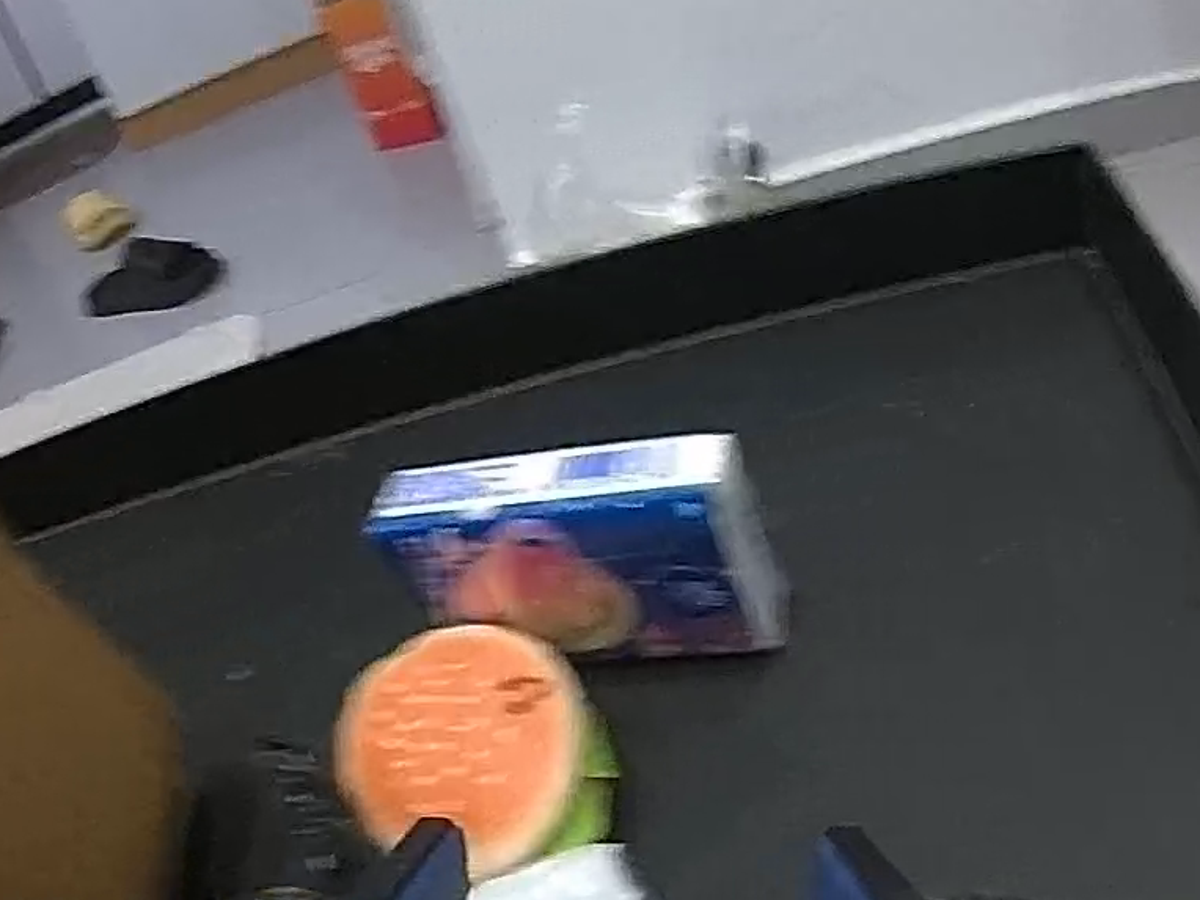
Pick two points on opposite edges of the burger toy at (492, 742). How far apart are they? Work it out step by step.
Physical span ≈ 4.9 cm
Edges: (343, 795), (592, 708)
Span in pixels = √((592 - 343)² + (795 - 708)²) = 264 px
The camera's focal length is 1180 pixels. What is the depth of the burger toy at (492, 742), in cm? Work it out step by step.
Distance from the camera = focal length × physical span / span in pixels = 1180 × 4.9 / 264 = 21.9 cm
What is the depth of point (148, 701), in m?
0.224
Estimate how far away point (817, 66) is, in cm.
106.1
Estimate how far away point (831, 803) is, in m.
0.210
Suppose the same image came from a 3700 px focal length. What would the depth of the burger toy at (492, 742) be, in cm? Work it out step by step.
Distance from the camera = focal length × physical span / span in pixels = 3700 × 4.9 / 264 = 68.7 cm
